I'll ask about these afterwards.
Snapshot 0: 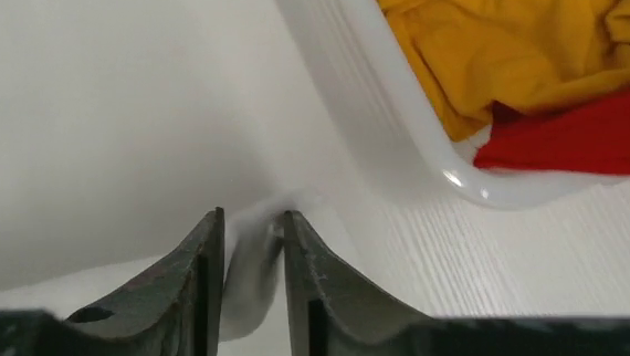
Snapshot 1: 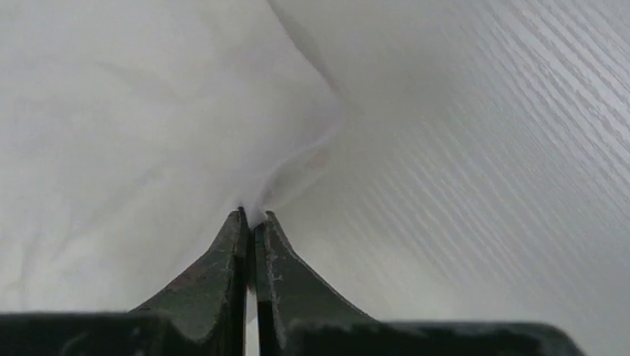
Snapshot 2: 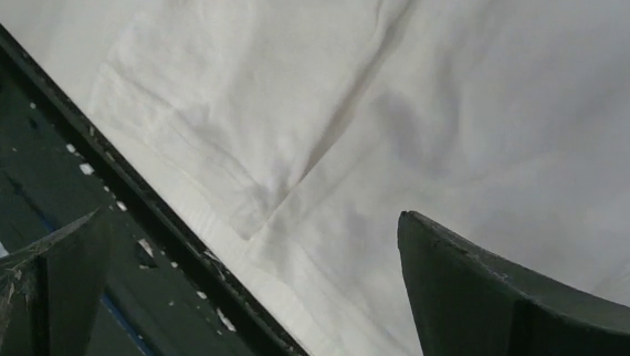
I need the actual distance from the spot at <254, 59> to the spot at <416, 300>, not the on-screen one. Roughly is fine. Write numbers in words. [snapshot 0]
seven inches
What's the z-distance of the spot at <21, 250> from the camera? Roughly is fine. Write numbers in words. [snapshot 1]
ten inches
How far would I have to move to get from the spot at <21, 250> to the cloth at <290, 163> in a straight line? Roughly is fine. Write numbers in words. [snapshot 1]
seven inches
